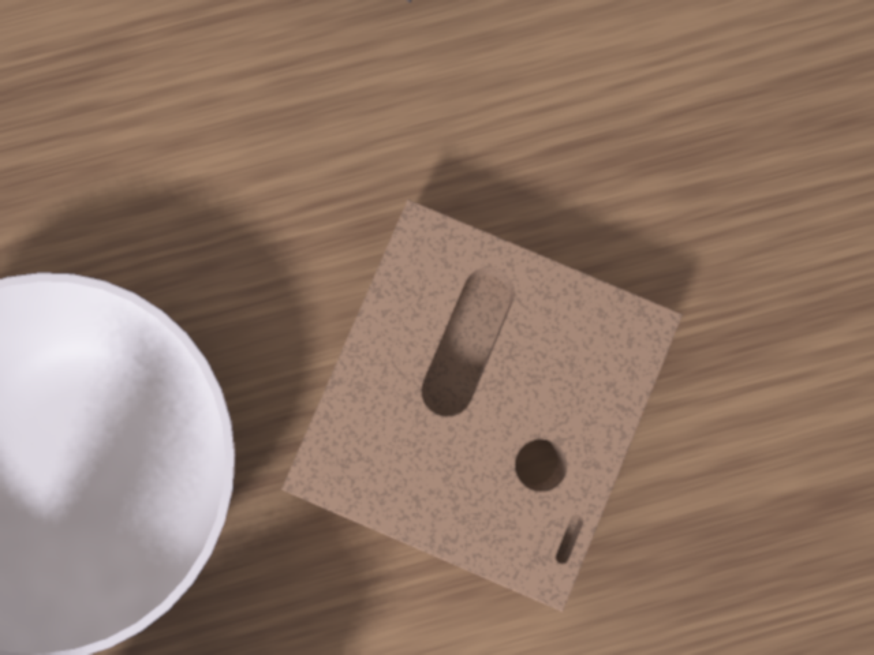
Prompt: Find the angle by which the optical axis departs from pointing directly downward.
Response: 4 deg

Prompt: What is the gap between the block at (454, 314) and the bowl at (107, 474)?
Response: 18 millimeters

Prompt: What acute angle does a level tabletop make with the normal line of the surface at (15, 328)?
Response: 42 deg

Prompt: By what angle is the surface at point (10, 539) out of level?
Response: 30 deg

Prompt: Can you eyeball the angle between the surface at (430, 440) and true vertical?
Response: 90 deg

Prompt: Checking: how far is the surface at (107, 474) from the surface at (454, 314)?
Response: 153 millimeters

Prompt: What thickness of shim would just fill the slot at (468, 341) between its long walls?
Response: 20 millimeters

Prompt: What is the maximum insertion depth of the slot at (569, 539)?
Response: 10 millimeters

